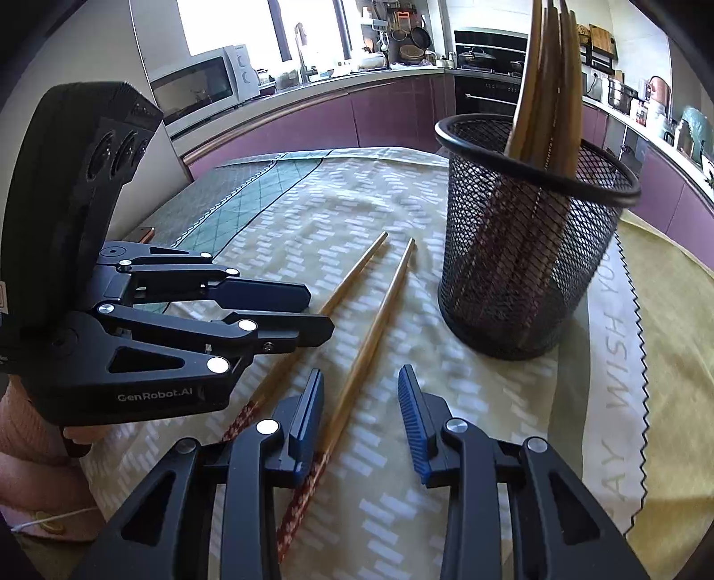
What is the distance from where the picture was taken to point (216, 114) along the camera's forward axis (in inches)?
24.87

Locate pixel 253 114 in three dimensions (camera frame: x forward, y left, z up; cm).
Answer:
(56.4, 28.5, 52.5)

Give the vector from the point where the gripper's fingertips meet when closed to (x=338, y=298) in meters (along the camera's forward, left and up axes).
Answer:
(0.034, 0.013, 0.043)

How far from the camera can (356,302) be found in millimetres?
161

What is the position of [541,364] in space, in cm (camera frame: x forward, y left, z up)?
(11.6, -9.3, -2.9)

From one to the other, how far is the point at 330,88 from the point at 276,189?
2.639 ft

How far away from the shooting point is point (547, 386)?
108 millimetres

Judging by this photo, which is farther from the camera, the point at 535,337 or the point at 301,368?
the point at 301,368

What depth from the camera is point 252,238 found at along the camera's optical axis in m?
0.22

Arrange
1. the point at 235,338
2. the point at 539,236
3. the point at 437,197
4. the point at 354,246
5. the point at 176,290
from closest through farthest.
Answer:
the point at 539,236 < the point at 235,338 < the point at 176,290 < the point at 354,246 < the point at 437,197

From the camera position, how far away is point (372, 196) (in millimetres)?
236

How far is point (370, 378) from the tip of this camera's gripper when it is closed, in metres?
0.005

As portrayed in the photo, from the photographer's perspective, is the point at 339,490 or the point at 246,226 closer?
the point at 339,490

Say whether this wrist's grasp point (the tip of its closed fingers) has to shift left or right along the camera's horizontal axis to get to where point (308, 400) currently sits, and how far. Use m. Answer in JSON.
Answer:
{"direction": "left", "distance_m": 0.019}

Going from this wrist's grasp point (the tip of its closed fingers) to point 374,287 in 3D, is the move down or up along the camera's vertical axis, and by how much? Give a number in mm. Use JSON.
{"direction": "up", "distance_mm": 49}

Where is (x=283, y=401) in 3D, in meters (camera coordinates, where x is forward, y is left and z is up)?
(0.096, 0.028, -0.035)

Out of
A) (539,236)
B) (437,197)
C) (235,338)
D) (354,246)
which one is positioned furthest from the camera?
(437,197)

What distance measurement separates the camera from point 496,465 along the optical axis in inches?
2.51

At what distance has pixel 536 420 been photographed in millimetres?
98

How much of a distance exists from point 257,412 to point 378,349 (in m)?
0.07

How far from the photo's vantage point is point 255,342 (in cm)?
10.1

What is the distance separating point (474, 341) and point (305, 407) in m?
0.09

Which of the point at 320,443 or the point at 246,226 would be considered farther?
the point at 246,226

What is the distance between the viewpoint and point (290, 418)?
87 millimetres

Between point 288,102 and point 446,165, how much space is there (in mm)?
685

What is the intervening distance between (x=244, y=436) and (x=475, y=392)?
9.7 cm
